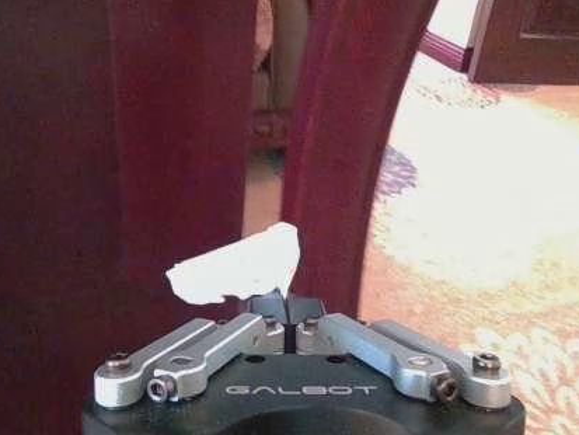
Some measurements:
How much distance lies between the spot at pixel x=572, y=117 and the carved dark table leg at x=373, y=49, point to point (cm)? Answer: 165.1 centimetres.
In terms of distance from the camera, by what margin does the spot at pixel x=525, y=343 exceed the spot at pixel x=121, y=44 (cm)? Answer: 26.3 centimetres.
What is the distance between the spot at pixel x=13, y=299 and the spot at pixel x=467, y=25, measured point to point (cm)? Answer: 175.7 centimetres.
Now determine: the spot at pixel x=83, y=232 or the carved dark table leg at x=373, y=49, which is farther from the camera? Answer: The spot at pixel x=83, y=232.
